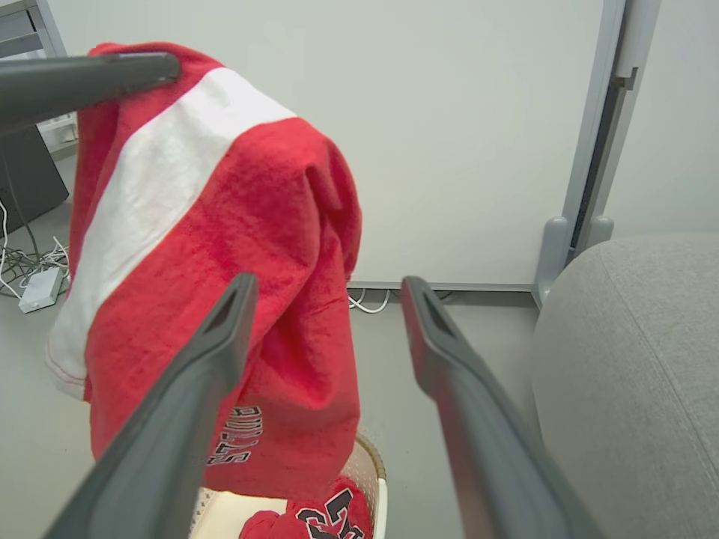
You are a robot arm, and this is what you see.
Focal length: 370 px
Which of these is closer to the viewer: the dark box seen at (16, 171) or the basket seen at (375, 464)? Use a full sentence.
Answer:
Comparing the dark box seen at (16, 171) with the basket seen at (375, 464), the nearer to the camera is the basket.
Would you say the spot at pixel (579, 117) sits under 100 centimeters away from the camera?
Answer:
Yep
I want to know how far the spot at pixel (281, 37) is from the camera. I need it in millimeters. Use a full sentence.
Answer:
The distance between the lens and the spot at pixel (281, 37) is 604 millimeters.
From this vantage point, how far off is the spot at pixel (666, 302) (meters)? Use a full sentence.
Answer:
Along the camera's viewing axis, the spot at pixel (666, 302) is 0.347 meters out.
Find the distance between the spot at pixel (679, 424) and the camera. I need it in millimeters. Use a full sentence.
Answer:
Looking through the camera, the spot at pixel (679, 424) is about 264 millimeters away.
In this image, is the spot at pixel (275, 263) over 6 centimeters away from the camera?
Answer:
Yep
